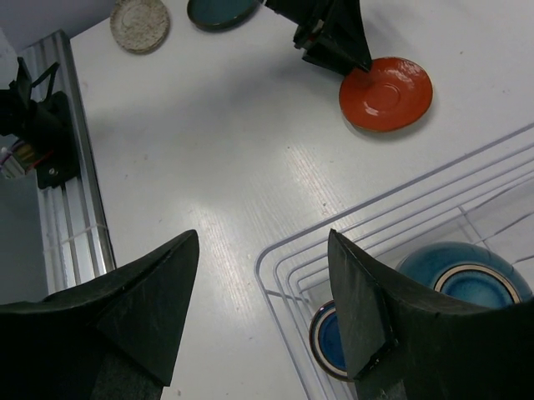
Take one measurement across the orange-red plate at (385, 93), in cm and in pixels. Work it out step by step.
Physical span ~ 11.9 cm
Edge pixels: (344, 114), (427, 75)
Apparent span = sqrt((427 - 344)**2 + (114 - 75)**2) = 92 px
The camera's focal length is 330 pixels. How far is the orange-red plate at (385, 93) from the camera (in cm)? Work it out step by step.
Depth = focal length * physical span / apparent span = 330 * 11.9 / 92 = 42.7 cm
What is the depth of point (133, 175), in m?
0.497
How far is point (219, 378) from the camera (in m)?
0.356
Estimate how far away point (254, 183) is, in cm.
44.1
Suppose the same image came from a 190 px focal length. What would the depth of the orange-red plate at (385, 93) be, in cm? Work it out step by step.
Depth = focal length * physical span / apparent span = 190 * 11.9 / 92 = 24.6 cm
